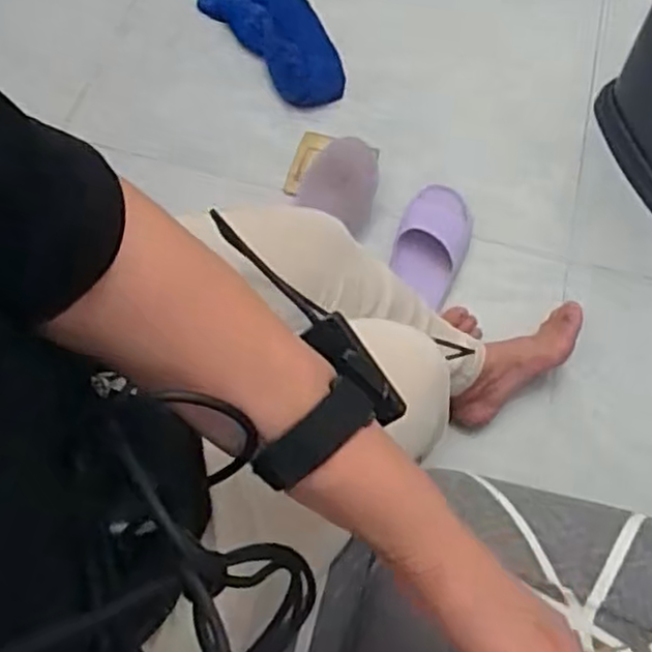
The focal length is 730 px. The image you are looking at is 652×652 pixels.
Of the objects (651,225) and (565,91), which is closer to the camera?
(651,225)

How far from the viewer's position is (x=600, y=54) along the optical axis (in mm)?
1236

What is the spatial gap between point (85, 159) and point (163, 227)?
0.140 ft

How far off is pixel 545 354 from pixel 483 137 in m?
0.460

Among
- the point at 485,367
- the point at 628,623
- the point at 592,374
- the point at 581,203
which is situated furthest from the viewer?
the point at 581,203

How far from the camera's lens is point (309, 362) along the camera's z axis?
35.2cm

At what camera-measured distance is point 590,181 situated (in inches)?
45.97

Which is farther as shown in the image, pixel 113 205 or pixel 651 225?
pixel 651 225

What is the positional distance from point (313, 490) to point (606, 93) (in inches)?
40.39

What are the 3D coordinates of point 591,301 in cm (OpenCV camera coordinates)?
(40.0, -3.7, 108.1)

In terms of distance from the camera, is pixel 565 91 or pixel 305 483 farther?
pixel 565 91

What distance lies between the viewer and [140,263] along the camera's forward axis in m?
0.325

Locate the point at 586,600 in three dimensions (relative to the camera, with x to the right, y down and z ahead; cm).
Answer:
(17.1, 17.9, 48.8)

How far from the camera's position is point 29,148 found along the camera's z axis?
0.972 feet

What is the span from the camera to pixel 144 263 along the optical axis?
0.326 m

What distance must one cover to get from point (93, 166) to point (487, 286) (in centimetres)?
80.9

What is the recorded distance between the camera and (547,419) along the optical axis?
1027 millimetres

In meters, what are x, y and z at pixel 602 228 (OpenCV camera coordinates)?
(0.438, -0.155, 1.125)

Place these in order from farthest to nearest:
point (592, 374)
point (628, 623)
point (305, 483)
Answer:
point (592, 374) → point (628, 623) → point (305, 483)

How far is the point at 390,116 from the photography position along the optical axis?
1.201 metres

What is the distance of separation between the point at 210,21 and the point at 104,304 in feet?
3.463

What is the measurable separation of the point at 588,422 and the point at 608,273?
0.781 feet

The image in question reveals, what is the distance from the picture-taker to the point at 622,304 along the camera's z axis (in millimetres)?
1072
